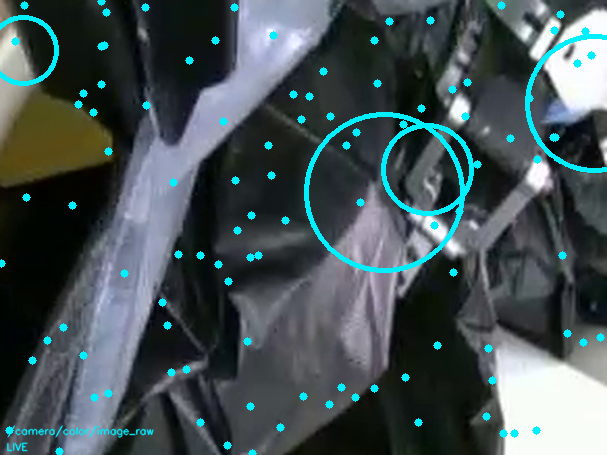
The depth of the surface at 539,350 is 36.5 in.
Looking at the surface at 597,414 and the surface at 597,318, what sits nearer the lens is the surface at 597,414.
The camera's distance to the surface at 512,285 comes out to 34.8 in.
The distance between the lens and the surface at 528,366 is 35.3 in.
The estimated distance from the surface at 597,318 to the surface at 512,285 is 19.7 in.
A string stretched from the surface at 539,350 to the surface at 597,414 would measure 4.1 in.
